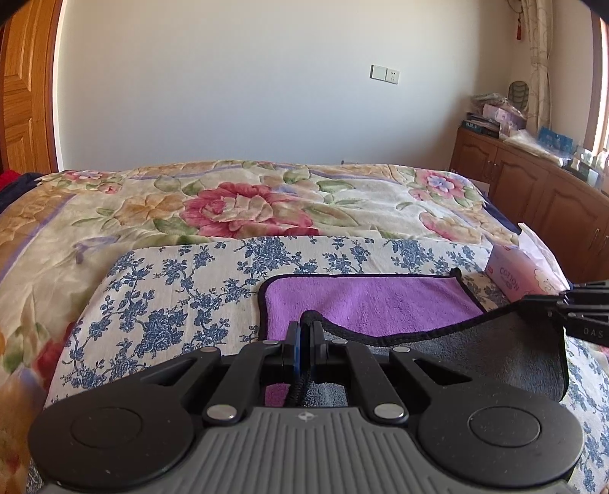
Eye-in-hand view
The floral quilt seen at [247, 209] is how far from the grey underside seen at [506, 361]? 497 mm.
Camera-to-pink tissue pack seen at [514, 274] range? 335 mm.
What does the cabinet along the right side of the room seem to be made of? It seems to be made of wood.
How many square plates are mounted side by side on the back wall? Two plates
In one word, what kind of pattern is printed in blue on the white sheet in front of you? Floral
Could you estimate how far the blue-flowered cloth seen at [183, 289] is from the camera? 303 mm.
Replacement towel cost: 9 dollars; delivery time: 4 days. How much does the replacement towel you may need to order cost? 9 dollars
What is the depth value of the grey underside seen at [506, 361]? 171 mm.
